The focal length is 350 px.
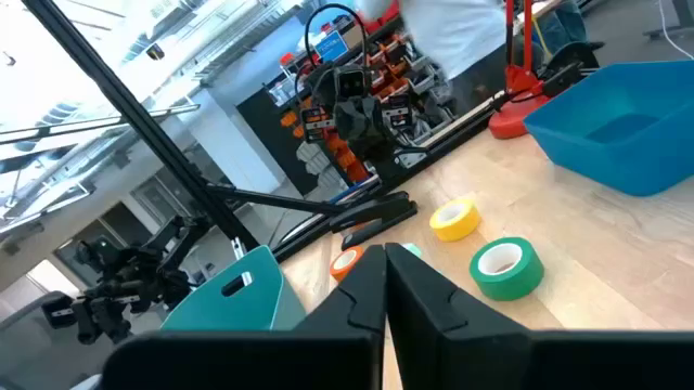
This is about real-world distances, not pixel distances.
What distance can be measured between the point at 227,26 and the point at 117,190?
2677mm

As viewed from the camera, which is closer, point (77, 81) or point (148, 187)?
point (77, 81)

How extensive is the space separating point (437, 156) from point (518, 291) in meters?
0.463

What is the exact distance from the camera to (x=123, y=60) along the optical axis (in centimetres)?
411.6

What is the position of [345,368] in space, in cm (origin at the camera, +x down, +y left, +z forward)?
(1.8, 0.0, 3.6)

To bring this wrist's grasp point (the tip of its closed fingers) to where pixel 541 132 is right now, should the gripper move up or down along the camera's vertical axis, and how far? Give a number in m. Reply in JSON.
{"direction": "up", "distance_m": 0.097}

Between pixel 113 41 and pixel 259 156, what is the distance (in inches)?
85.52

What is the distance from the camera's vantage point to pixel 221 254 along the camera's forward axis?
3.965 meters

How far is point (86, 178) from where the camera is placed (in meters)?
4.737

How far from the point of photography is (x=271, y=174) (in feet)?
17.269

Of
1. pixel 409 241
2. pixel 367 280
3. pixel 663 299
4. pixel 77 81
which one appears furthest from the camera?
pixel 77 81

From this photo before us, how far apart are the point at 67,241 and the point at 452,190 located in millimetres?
5794

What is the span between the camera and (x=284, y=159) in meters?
4.471

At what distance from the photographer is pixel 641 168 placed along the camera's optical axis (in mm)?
303

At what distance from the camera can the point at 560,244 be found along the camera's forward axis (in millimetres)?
335

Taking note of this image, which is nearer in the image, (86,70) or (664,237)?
(664,237)

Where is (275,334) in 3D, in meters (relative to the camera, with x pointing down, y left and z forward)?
(0.014, 0.007, 0.036)

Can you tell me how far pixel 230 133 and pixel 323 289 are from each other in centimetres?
495.7

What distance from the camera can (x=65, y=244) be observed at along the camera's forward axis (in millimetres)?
4730

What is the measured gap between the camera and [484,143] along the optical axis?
2.173 ft

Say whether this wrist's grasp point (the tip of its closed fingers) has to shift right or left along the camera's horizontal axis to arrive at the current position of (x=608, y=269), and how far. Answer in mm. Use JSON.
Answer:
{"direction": "right", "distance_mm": 199}

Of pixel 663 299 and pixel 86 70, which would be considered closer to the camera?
pixel 663 299

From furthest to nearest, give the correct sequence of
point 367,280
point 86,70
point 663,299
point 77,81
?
point 77,81
point 86,70
point 663,299
point 367,280

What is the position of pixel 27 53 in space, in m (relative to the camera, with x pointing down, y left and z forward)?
(-1.432, 3.189, 3.461)

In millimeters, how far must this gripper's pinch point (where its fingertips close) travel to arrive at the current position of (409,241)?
426

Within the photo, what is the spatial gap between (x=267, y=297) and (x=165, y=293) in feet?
1.365

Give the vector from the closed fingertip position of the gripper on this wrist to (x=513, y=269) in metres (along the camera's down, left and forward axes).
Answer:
(0.045, -0.135, 0.202)
